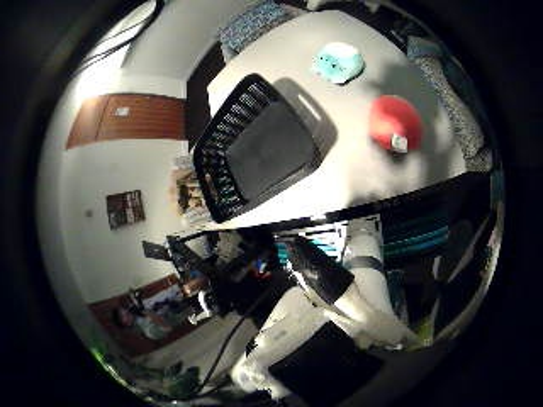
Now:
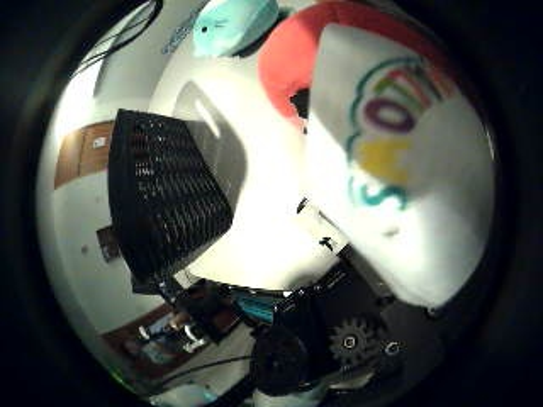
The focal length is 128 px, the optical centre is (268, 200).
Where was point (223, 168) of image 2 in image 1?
[319, 134]
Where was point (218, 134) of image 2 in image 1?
[318, 118]
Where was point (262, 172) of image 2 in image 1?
[345, 141]
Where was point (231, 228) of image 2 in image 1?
[318, 169]
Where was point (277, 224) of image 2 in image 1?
[349, 165]
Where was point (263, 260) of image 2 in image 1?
[336, 187]
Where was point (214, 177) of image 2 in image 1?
[312, 137]
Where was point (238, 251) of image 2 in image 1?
[317, 185]
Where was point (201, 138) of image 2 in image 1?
[303, 115]
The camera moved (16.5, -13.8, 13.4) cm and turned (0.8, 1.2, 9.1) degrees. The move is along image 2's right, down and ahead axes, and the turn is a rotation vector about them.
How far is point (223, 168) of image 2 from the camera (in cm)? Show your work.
Match in image 1: (319, 134)
Lens distortion: too large to triangulate
Estimated depth ≈ 17.0 cm
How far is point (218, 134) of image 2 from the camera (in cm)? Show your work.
Match in image 1: (318, 118)
Lens distortion: too large to triangulate
Estimated depth ≈ 16.1 cm
